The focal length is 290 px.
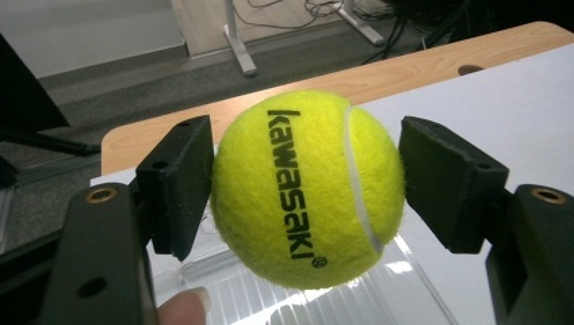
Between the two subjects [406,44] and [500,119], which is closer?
[500,119]

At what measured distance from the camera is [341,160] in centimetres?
6.7

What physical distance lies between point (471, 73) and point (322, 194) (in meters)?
0.47

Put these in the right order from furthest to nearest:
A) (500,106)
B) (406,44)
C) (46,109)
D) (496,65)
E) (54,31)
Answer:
1. (406,44)
2. (54,31)
3. (46,109)
4. (496,65)
5. (500,106)

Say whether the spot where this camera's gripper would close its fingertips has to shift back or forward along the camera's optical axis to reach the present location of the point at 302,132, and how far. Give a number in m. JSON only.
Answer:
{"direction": "back", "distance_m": 0.039}

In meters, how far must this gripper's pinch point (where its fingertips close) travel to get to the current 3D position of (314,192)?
0.04

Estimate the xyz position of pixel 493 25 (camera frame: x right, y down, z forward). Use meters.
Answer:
(0.983, -0.656, 1.387)

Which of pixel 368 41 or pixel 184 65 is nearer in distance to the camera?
pixel 184 65

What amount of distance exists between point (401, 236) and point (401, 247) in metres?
0.01

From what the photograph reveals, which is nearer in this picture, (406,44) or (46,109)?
(46,109)

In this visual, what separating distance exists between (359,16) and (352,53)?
1.520 feet

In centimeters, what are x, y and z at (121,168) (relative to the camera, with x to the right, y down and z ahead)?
(-19.8, 0.7, 34.8)

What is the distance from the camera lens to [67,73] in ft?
5.24

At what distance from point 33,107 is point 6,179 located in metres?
0.31

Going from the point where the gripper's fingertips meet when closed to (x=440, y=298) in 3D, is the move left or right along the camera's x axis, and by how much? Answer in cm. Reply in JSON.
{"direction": "right", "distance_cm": 11.7}

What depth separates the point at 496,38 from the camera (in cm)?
53.4

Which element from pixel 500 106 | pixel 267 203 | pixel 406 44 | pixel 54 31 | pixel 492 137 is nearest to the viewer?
pixel 267 203

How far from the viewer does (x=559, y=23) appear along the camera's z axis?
120.1 centimetres

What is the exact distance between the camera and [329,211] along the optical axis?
0.220 ft

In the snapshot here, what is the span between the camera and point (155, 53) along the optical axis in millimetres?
1692

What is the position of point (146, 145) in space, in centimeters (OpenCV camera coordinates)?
(-17.8, -2.2, 37.2)

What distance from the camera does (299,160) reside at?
6.7 centimetres

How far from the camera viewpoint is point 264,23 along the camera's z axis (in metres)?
1.98

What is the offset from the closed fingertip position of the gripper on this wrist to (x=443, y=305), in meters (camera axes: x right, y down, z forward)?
(0.117, 0.116, 0.119)

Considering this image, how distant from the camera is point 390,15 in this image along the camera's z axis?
2034mm

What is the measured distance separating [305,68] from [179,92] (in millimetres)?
691

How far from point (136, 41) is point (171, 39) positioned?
18.4 centimetres
